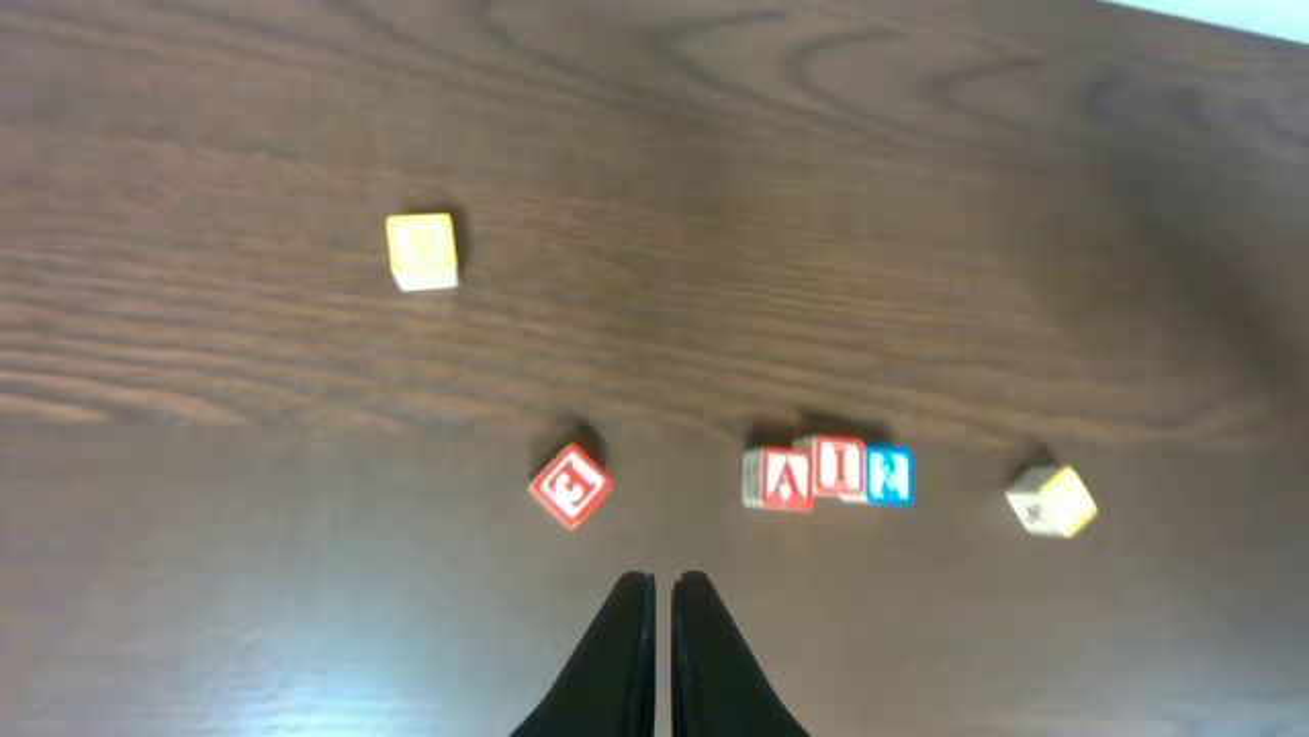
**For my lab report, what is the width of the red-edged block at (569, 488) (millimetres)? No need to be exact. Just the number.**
32

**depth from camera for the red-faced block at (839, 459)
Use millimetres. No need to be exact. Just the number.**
362

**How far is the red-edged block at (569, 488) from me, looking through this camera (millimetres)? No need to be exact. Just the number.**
326

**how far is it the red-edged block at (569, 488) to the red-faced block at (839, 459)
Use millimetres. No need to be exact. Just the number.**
147

